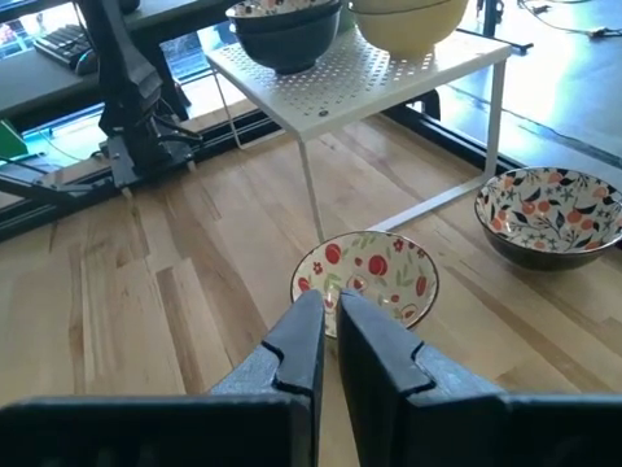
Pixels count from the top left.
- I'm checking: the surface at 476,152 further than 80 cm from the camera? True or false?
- false
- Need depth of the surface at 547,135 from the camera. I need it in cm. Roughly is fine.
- Looking through the camera, the surface at 547,135 is about 208 cm away.
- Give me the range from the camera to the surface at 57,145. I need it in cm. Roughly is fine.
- The estimated depth of the surface at 57,145 from the camera is 261 cm.
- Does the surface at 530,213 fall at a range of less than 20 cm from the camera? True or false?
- false
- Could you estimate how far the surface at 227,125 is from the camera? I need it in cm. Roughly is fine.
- From the viewpoint of this photo, the surface at 227,125 is 72 cm away.
